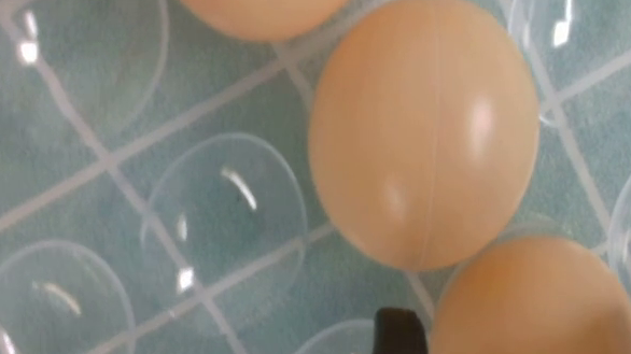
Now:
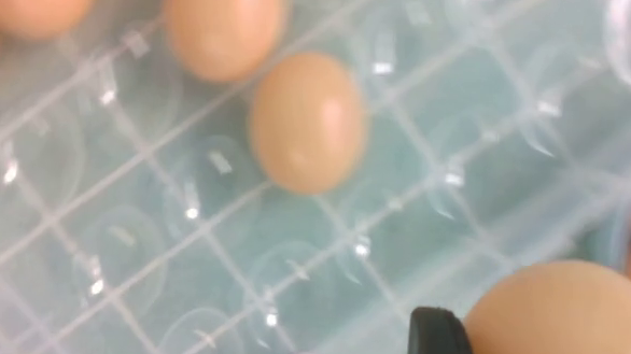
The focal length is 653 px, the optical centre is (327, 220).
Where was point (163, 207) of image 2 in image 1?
[133, 254]
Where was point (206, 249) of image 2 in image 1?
[204, 328]
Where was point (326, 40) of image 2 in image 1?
out of view
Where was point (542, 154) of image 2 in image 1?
out of view
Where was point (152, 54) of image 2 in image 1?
out of view
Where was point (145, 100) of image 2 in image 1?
[107, 64]
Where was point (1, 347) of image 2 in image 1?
out of view
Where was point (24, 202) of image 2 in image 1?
out of view
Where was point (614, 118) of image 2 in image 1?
out of view
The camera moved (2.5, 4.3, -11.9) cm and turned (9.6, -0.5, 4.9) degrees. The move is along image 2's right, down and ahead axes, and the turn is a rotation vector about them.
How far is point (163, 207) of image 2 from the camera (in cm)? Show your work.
Same point in image 1: (133, 254)
Lens distortion: small
With the camera's turn undone = (133, 254) rotated by (-9.6, 0.5, -4.9) degrees = (143, 382)
Disparity in y = 382 - 207 = 175 px
Pixels from centre = 382 - 220 = 162 px
Depth = (focal length * move down - pixels from centre * move ahead) / disparity = (653 * 4.3 - 162 * (-11.9)) / 175 = (2807.9 - (-1927.8)) / 175 = 4735.7 / 175 = 27.1 cm
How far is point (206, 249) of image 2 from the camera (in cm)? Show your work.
Same point in image 1: (204, 328)
Lens distortion: small
With the camera's turn undone = (204, 328) rotated by (-9.6, 0.5, -4.9) degrees = (219, 455)
Disparity in y = 455 - 249 = 206 px
Pixels from centre = 455 - 220 = 235 px
Depth = (focal length * move down - pixels from centre * move ahead) / disparity = (653 * 4.3 - 235 * (-11.9)) / 206 = (2807.9 - (-2796.5)) / 206 = 5604.4 / 206 = 27.2 cm
